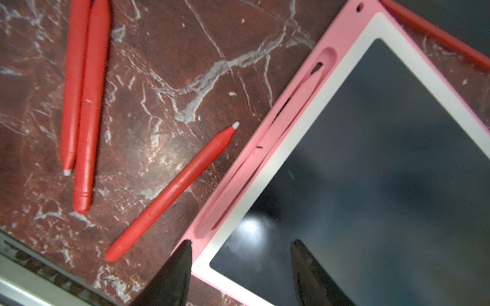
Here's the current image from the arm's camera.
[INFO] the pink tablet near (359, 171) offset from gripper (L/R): right 8 cm
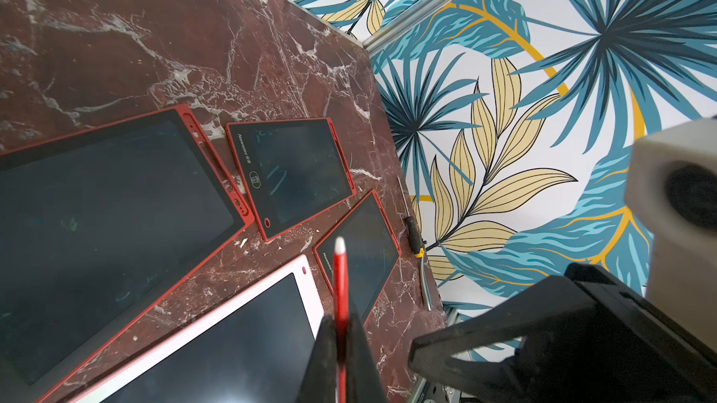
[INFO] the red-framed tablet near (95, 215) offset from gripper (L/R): left 19 cm
